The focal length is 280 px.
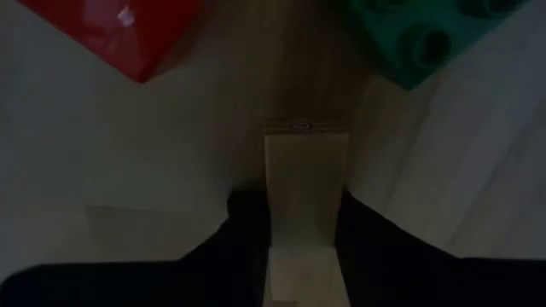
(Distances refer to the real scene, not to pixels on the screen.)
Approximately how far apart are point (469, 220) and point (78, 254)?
152 millimetres

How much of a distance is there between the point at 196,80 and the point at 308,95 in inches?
1.26

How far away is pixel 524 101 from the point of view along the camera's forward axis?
8.1 centimetres

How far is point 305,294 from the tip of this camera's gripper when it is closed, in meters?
0.039

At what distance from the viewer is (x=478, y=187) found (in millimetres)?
96

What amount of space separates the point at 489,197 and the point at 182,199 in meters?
0.110

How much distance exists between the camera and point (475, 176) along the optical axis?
3.72 inches

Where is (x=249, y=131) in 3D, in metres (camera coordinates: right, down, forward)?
(-0.007, -0.007, 0.085)

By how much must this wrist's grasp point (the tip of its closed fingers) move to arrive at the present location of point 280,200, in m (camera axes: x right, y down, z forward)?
(-0.008, -0.004, -0.020)

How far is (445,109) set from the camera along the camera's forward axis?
0.082 m

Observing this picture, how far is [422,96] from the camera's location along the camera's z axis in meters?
0.081

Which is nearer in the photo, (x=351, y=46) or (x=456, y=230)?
(x=351, y=46)

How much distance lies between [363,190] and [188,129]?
63mm

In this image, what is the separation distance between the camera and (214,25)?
0.231ft

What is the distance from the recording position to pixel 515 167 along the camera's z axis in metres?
0.092

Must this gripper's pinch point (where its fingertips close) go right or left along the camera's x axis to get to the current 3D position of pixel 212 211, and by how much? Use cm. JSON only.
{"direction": "left", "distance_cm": 3.3}

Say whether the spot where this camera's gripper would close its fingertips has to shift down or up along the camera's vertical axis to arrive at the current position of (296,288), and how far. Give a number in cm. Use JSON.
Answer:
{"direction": "down", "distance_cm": 3.5}

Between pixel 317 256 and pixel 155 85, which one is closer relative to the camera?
pixel 155 85

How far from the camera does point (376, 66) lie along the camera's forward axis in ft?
0.242

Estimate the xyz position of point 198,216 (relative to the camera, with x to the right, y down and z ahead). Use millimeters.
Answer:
(-27, 22, 100)

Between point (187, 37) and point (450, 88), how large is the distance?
2.95 inches

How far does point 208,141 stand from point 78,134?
0.039m

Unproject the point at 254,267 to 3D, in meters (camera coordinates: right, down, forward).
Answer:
(-0.005, 0.028, 0.067)

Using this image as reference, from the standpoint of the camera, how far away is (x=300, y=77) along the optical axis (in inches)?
3.06

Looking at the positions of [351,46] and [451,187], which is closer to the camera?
[351,46]
